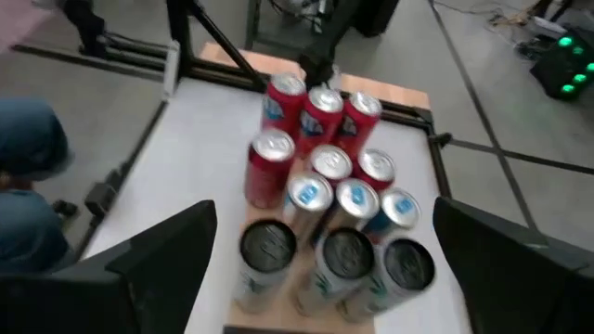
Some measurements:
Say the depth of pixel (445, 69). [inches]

115.3 inches

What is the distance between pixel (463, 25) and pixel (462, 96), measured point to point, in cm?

161.9 centimetres

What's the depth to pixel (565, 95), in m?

3.020 metres

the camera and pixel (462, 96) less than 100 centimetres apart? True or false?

false

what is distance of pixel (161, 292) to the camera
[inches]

2.8 inches

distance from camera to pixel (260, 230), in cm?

28.7 centimetres

